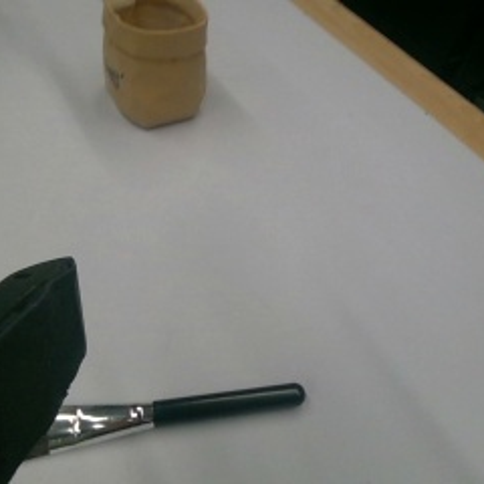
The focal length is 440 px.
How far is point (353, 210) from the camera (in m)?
0.318
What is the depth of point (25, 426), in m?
0.064
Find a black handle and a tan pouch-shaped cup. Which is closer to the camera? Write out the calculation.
Black handle: at (236, 402), depth ≈ 20.7 cm
Tan pouch-shaped cup: at (154, 39), depth ≈ 28.1 cm
Depths: 20.7 < 28.1
Closer: black handle
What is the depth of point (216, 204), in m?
0.299
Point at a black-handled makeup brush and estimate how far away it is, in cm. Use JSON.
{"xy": [89, 424], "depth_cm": 19.9}
